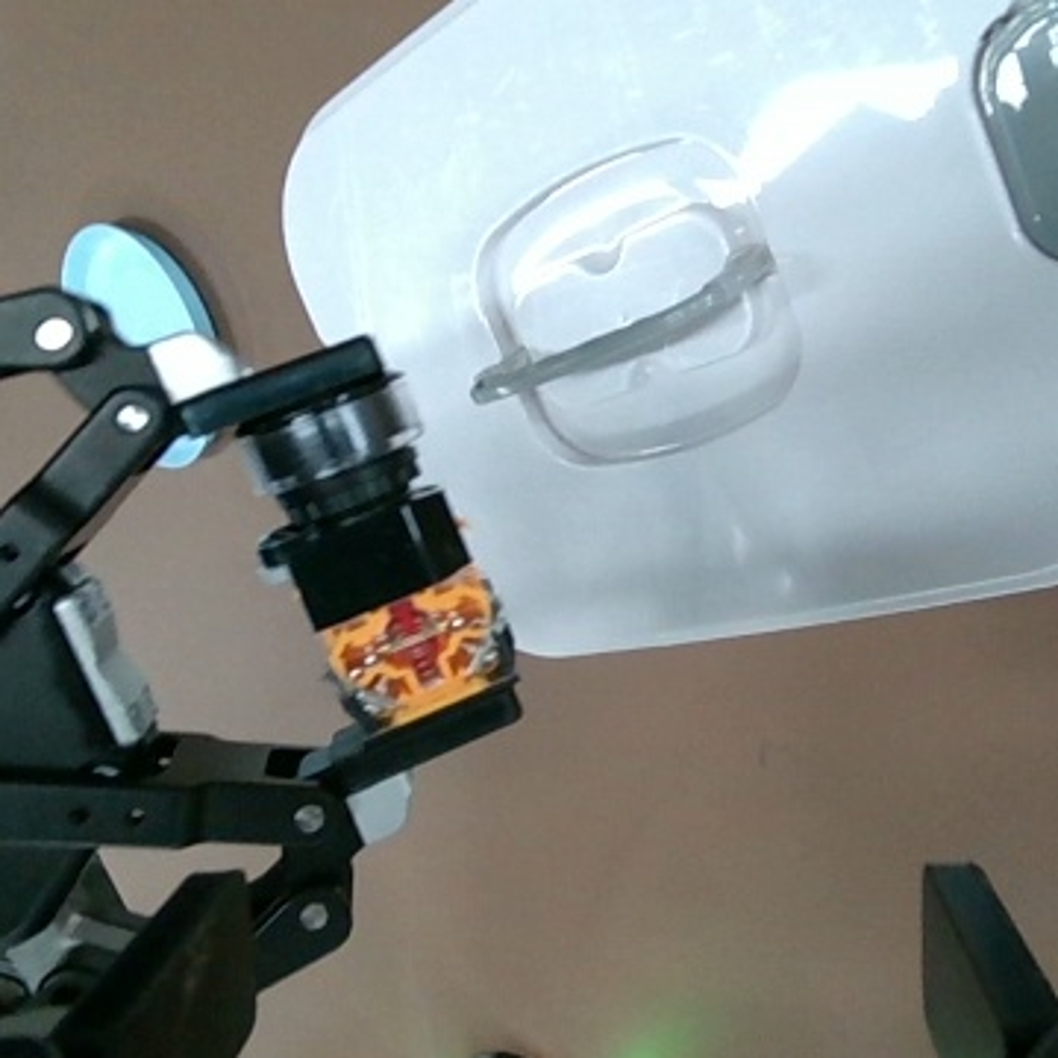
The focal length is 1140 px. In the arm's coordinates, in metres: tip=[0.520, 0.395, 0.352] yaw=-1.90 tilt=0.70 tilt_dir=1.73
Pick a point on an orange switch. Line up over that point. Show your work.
Orange switch: pixel (392, 583)
Going straight down, the gripper lands at: (1052, 448)
Error right in the image ≈ -0.072 m
Error up in the image ≈ 0.012 m (as if seen from straight overhead; perspective puts the point's pixel below the landing spot)
Image right, in the arm's axes = (cos(yaw), sin(yaw)) = (cos(-1.90), sin(-1.90)) = (-0.323, -0.946)
Image up, in the arm's axes = (-sin(yaw), cos(yaw)) = (0.946, -0.323)
Move = error right × image right + error up × image up = -0.072 × (-0.323, -0.946) + 0.012 × (0.946, -0.323) = (0.035, 0.064) m
Target = tip + move = (0.520, 0.395) + (0.035, 0.064) = (0.555, 0.459) m
Distance to move = √(0.035² + 0.064²) = 0.073 m
Lined up before moving (within 0.02 m)? 0.073 ≥ 0.02, so no
